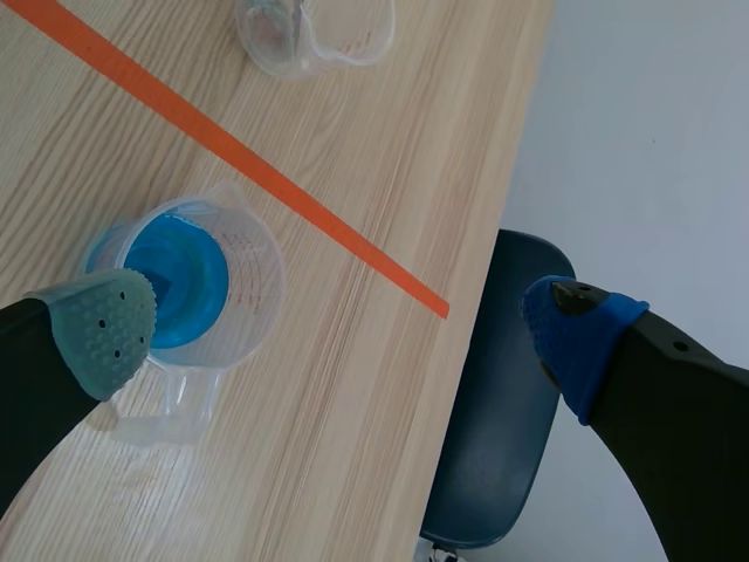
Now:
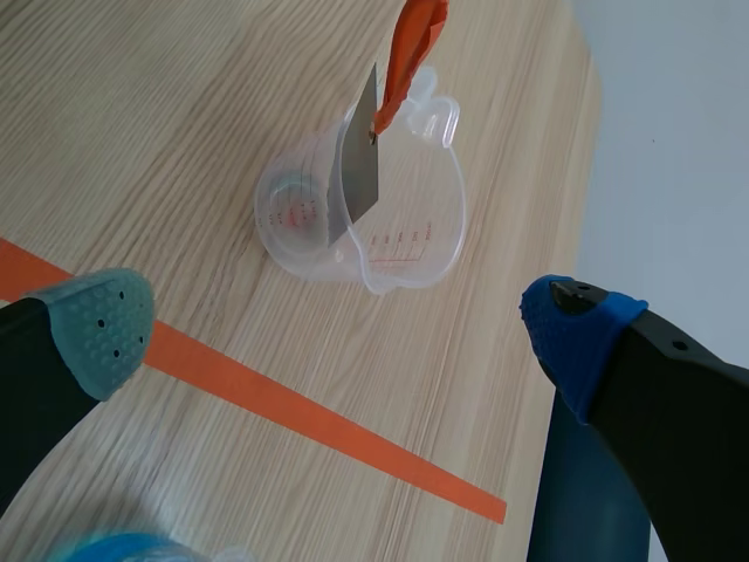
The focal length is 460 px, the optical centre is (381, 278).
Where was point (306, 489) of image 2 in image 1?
[282, 240]
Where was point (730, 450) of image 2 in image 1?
on the gripper
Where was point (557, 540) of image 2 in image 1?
[495, 347]
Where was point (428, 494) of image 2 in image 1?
[381, 276]
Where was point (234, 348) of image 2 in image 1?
[225, 122]
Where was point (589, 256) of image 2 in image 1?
[553, 143]
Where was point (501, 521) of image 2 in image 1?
[444, 317]
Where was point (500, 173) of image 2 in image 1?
[450, 30]
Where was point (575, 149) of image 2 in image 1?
[529, 21]
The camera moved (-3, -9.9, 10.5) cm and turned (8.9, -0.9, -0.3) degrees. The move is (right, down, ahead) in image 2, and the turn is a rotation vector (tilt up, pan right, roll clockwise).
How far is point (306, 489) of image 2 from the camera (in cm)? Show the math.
Same point in image 1: (282, 240)
Lens distortion: small
With the camera's turn undone = (282, 240) rotated by (-8.9, 0.9, 0.3) degrees = (290, 311)
Parallax in y = 311 − 489 = -178 px
Pixels from centre = 311 − 278 = 33 px
Depth = (focal length × move down − pixels from centre × move ahead) / parallax = (460 × (-9.9) − 33 × 10.5) / (-178) = (-4554 − 346.5) / (-178) = -4900.5 / (-178) = 27.5 cm
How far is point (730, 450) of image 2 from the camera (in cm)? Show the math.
Same point in image 1: it moves with the camera, so can't triangulate
Depth ≈ 6.3 cm
